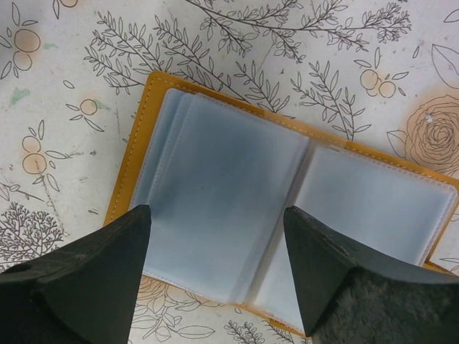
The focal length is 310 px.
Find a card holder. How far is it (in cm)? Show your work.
Pixel: (224, 163)
Endpoints: (243, 306), (309, 126)
Apparent size = sqrt((309 - 243)^2 + (306 - 126)^2) = 192 px
Physical size ≈ 9.9 cm
Depth = focal length * physical size / apparent size = 310 * 9.9 / 192 = 16.0 cm
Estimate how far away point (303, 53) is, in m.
0.15
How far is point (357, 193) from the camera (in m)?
0.14
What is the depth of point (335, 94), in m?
0.15
